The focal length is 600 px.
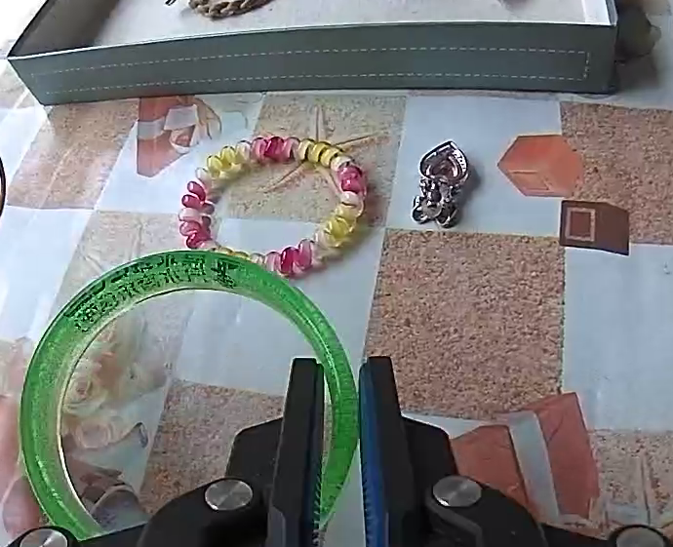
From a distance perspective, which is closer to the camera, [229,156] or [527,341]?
[527,341]

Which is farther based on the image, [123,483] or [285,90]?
[285,90]

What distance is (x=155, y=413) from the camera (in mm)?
196

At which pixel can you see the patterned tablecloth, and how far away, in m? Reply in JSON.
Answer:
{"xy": [644, 186], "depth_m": 0.202}

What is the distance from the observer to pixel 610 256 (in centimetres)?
19.2

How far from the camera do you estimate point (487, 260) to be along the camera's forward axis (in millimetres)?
201

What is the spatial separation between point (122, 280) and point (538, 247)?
5.36 inches

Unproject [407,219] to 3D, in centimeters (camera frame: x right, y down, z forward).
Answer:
(2.5, -1.9, 21.5)

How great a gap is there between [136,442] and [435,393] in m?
0.102

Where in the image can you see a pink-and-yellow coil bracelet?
(273,217)

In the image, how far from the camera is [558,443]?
0.547ft

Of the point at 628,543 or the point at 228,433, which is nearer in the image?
the point at 628,543

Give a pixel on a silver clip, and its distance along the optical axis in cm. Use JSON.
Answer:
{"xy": [439, 186], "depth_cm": 21.2}

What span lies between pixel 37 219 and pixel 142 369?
102 mm

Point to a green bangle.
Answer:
(117, 342)

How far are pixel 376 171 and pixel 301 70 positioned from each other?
0.059 meters

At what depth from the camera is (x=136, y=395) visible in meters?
0.201

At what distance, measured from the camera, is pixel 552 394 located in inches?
6.87

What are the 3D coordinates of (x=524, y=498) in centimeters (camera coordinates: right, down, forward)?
(5.4, 6.6, 16.1)

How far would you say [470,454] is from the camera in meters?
0.171

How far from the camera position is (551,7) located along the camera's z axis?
253 mm
